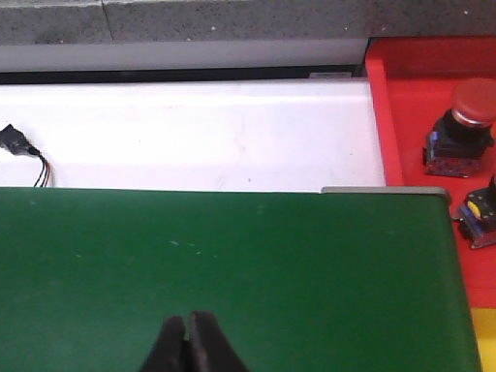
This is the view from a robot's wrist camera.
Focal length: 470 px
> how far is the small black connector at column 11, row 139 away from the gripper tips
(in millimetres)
365 mm.
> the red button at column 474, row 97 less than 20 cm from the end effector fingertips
No.
